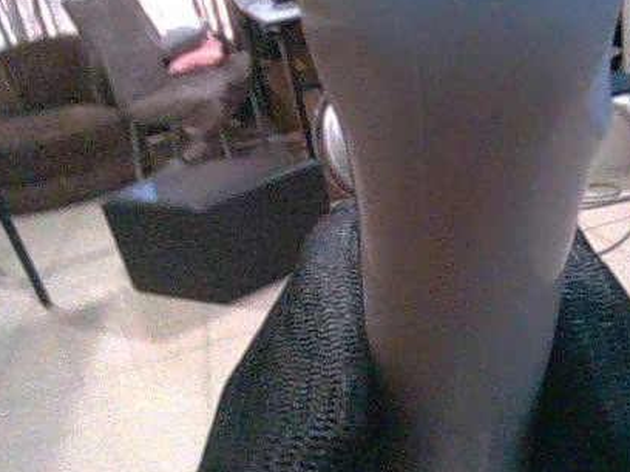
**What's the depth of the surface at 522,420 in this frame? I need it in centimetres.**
I'd estimate 6.5 cm.

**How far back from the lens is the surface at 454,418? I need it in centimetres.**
I'd say 6.3 cm.

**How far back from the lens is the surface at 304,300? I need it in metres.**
Estimated at 0.069 m.

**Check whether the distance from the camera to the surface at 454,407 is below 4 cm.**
No

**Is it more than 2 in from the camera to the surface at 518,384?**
Yes

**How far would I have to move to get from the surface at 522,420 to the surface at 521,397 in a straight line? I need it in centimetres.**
Somewhere around 0.4 cm.

